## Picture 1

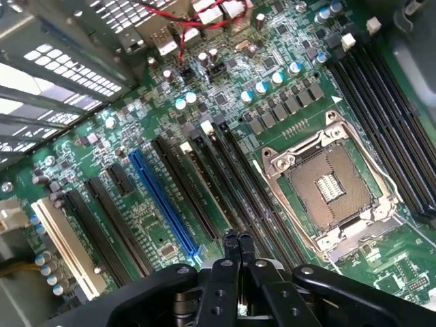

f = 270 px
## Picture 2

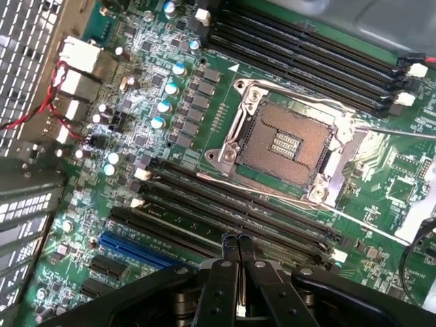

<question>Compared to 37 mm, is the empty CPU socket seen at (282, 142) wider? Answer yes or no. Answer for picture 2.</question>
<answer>yes</answer>
